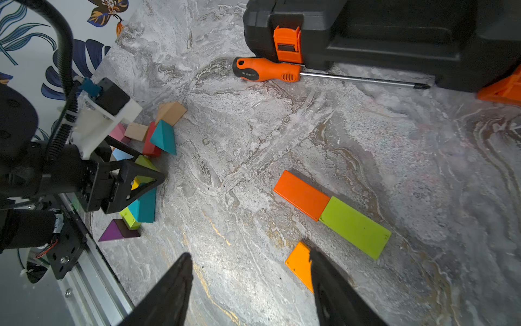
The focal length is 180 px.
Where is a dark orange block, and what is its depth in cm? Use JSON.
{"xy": [306, 198], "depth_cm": 21.0}
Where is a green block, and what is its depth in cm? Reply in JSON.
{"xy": [346, 221], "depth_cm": 19.0}
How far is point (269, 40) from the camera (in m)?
0.246
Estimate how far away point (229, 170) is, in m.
0.272
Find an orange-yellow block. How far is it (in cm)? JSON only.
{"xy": [297, 262], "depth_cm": 19.7}
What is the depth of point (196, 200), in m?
0.277
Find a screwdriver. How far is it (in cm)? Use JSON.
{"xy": [256, 69], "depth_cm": 27.3}
